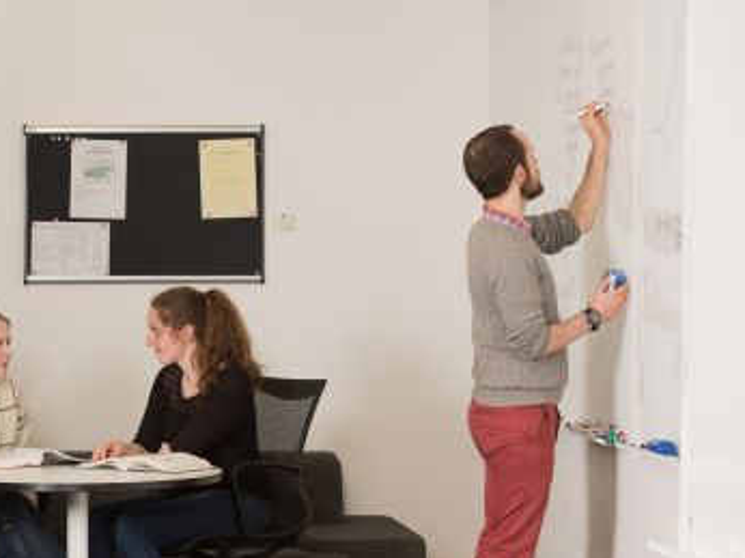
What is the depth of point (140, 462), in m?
5.068
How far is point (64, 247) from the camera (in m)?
6.473
